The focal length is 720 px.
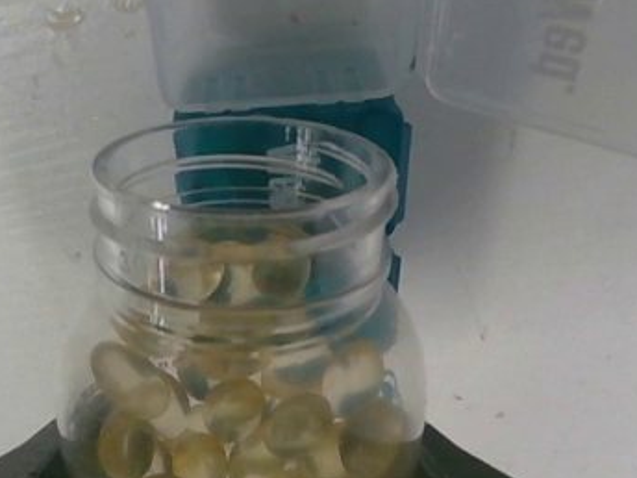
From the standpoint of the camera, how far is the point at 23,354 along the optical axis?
0.18m

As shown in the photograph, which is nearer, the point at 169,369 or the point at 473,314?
the point at 169,369

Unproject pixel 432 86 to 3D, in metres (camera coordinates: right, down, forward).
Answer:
(0.021, -0.028, 0.142)

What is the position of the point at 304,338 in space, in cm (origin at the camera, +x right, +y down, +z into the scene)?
(-0.2, 1.2, 8.8)

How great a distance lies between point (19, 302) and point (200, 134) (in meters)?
0.09

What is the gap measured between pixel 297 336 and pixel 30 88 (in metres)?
0.08

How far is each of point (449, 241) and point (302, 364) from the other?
0.285 feet

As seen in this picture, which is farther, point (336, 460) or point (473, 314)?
point (473, 314)

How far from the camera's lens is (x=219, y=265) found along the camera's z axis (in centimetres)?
8.6

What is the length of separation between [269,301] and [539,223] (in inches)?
3.82

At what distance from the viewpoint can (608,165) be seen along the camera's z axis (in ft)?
0.52

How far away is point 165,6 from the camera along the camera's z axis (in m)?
0.13

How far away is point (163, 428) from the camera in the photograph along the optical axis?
3.36 inches

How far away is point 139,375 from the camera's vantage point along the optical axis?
3.42 inches

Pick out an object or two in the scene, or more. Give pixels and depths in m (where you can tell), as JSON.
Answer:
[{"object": "clear open-mouthed vial", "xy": [247, 186]}, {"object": "teal-blue container", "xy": [284, 123], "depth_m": 0.111}]

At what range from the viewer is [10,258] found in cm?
15.9

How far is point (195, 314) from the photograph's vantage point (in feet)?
0.29

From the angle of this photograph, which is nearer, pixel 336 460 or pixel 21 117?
pixel 336 460
